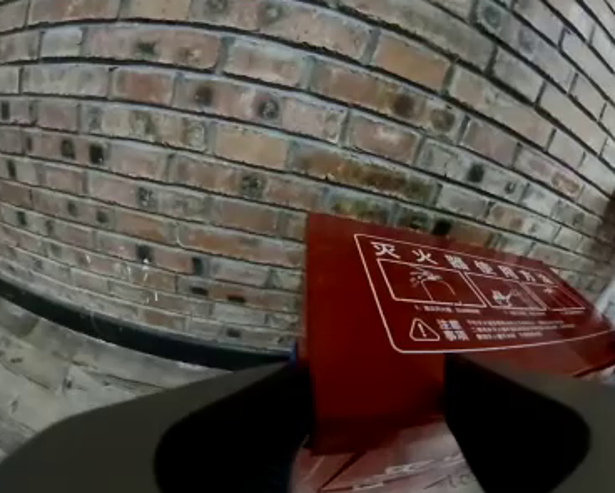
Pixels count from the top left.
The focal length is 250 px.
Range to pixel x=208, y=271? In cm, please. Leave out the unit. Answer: 46.9
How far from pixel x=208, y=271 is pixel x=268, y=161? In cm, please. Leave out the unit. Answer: 23.5
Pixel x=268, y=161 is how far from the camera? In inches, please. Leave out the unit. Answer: 14.0
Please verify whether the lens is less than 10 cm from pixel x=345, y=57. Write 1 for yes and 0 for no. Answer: 0
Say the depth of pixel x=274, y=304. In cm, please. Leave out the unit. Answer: 50.9
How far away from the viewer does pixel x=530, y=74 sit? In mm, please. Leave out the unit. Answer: 244
